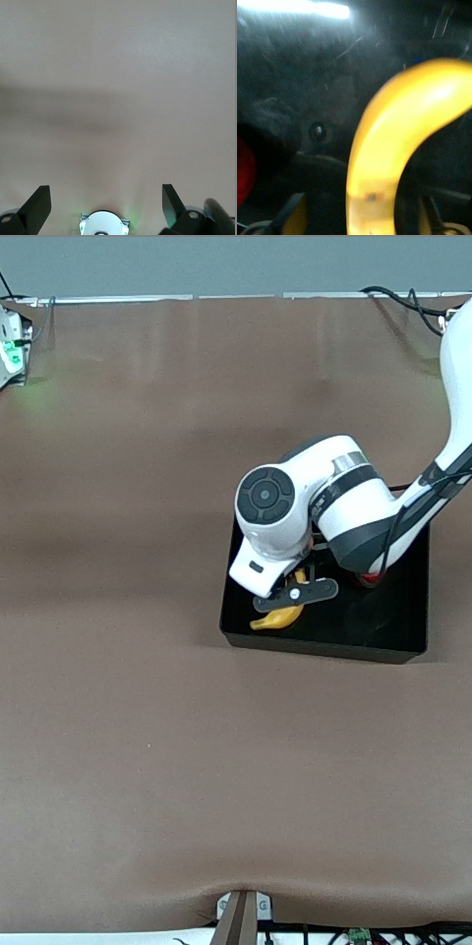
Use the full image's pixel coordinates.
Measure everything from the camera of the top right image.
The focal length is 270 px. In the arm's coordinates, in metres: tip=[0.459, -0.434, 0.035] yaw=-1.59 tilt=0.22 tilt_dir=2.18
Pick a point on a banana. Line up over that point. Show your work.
Banana: pixel (390, 146)
Where the gripper would land: (361, 215)
Offset right in the image ≈ 0.018 m
Offset up in the image ≈ 0.047 m
Image right, in the arm's axes = (cos(yaw), sin(yaw)) = (cos(-1.59), sin(-1.59)) = (-0.019, -1.000)
Image up, in the arm's axes = (-sin(yaw), cos(yaw)) = (1.000, -0.019)
Move = offset right × image right + offset up × image up = 0.018 × (-0.019, -1.000) + 0.047 × (1.000, -0.019) = (0.047, -0.019) m
Goal = tip + move = (0.459, -0.434) + (0.047, -0.019) = (0.506, -0.453) m
Length of the move = √(0.047² + (-0.019)²) = 0.051 m
Lined up already (within 0.02 m)? 0.051 ≥ 0.02, so no
